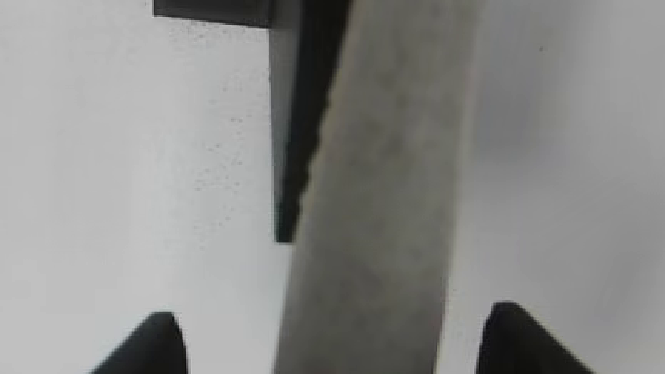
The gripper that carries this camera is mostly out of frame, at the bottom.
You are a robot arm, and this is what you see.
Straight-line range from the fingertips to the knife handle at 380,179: 2 in.
